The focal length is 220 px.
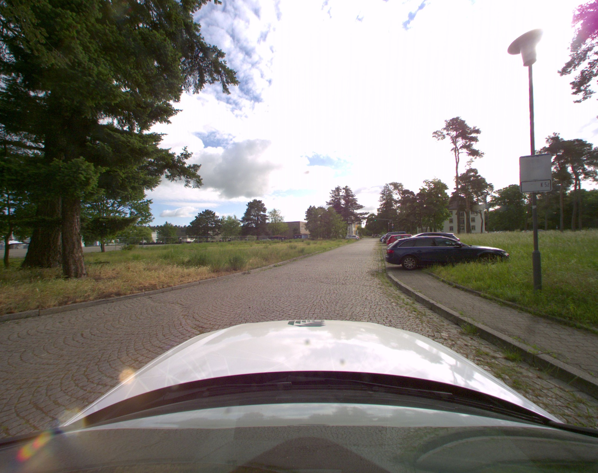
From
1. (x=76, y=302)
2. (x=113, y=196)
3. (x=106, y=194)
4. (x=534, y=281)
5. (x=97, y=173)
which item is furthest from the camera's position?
(x=113, y=196)

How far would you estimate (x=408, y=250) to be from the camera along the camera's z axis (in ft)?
32.2

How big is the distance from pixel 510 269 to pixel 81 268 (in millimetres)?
12700

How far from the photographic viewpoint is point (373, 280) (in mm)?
7780

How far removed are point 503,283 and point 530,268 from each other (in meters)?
0.98

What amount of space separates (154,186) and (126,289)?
4446 mm

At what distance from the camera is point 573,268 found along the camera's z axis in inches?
187

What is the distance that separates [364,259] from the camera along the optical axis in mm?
14197

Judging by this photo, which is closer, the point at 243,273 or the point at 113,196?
the point at 113,196

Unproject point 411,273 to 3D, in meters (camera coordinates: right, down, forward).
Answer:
(4.15, 1.46, 8.53)

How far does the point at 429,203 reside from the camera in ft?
225

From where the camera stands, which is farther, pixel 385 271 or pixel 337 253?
pixel 337 253

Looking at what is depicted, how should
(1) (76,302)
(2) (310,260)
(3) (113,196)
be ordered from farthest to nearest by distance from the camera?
1. (2) (310,260)
2. (3) (113,196)
3. (1) (76,302)

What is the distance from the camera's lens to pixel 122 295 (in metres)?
6.38

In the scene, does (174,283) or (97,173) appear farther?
(174,283)

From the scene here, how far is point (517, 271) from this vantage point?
532 centimetres

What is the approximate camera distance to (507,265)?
6.17 meters

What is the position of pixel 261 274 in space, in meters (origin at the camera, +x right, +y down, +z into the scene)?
(-1.84, 1.67, 9.74)

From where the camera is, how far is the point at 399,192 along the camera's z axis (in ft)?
258

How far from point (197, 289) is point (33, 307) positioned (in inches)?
138

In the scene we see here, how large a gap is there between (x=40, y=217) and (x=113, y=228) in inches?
107

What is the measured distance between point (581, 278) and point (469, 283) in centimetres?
188

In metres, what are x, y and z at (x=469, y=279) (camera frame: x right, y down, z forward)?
(4.58, 1.21, 6.16)
